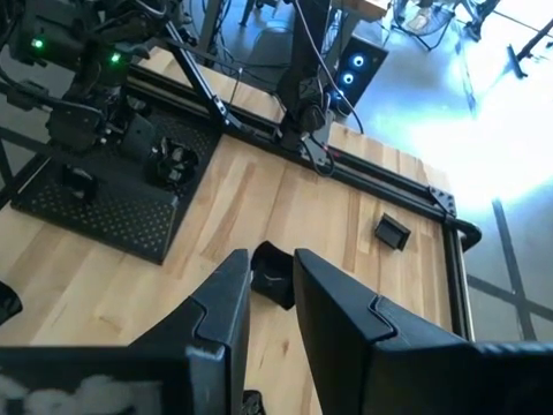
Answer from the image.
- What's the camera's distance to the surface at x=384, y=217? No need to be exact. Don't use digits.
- seventy-four centimetres
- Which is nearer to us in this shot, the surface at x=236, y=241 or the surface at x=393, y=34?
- the surface at x=236, y=241
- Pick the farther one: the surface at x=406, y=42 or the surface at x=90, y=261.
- the surface at x=406, y=42
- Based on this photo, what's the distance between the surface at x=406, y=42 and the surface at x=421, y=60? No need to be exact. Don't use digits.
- twenty-seven centimetres
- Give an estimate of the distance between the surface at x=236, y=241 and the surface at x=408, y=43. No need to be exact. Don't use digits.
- three hundred sixty centimetres
